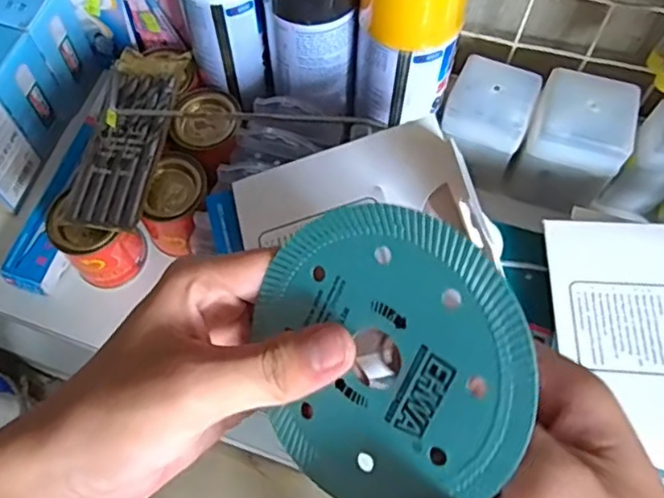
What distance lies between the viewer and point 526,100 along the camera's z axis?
44.7 cm

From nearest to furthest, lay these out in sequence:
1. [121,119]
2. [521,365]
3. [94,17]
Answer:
1. [521,365]
2. [121,119]
3. [94,17]

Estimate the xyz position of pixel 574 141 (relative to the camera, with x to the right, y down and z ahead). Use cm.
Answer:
(16.2, -7.4, 44.2)

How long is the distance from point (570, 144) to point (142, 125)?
0.300 meters

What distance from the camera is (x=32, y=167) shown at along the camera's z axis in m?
0.513

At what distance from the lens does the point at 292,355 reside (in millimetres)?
225

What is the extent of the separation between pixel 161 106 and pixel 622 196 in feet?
1.154

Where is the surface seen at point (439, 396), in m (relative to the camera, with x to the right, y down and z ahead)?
(0.033, 0.046, 0.211)

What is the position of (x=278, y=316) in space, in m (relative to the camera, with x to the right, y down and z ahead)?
(-0.020, 0.025, 0.242)

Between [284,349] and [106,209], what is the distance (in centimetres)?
25.5

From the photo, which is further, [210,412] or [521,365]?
[210,412]

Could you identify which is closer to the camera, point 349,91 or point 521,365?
point 521,365

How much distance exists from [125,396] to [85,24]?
1.316 feet

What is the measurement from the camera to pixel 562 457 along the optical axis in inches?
7.92

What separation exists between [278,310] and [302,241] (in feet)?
0.091

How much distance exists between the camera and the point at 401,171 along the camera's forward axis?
0.371 metres

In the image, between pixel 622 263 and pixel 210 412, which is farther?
pixel 622 263

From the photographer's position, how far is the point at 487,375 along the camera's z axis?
0.203 m

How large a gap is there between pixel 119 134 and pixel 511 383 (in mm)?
349

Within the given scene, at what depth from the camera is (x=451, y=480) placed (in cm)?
21.1

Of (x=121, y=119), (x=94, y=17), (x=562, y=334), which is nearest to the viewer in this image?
(x=562, y=334)

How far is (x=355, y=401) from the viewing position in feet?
0.746

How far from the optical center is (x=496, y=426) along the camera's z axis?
0.203 meters
